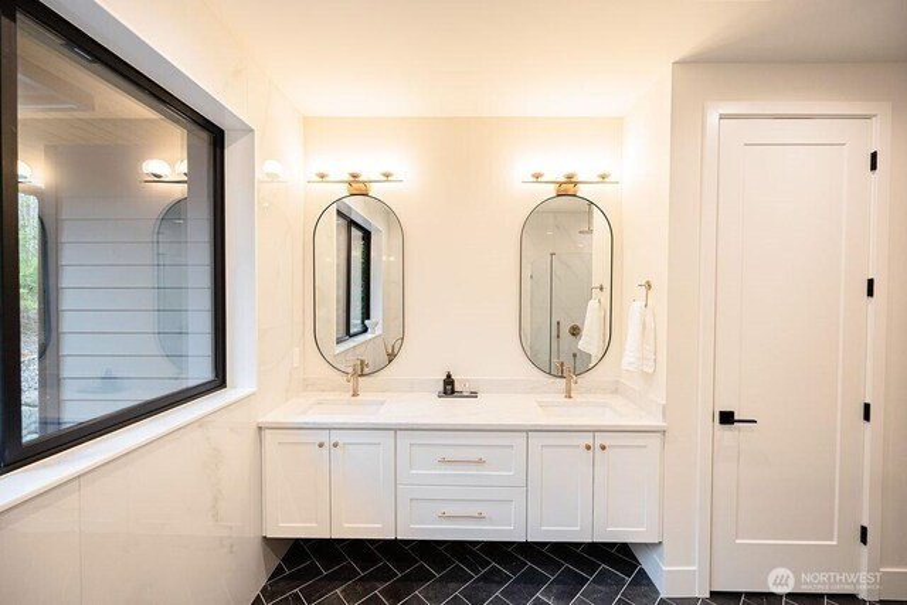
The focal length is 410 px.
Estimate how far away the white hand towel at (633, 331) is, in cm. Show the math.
Endpoints: (635, 300), (631, 371)
True size ≈ 38.5 cm
Size in the image = √((635 − 631)² + (371 − 300)²) = 71 px
Depth = focal length × true size ÷ size in the image = 410 × 38.5 ÷ 71 = 222.3 cm
